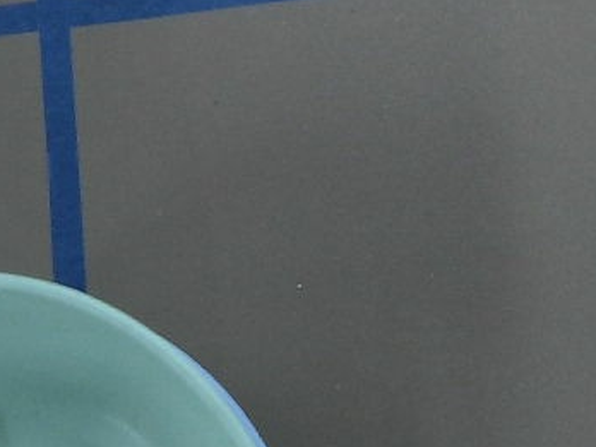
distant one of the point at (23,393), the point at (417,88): point at (417,88)
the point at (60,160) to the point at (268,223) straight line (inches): 2.6
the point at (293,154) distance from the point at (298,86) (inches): 0.8
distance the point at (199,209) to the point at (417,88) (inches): 2.9
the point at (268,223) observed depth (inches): 9.1
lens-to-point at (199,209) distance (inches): 9.2
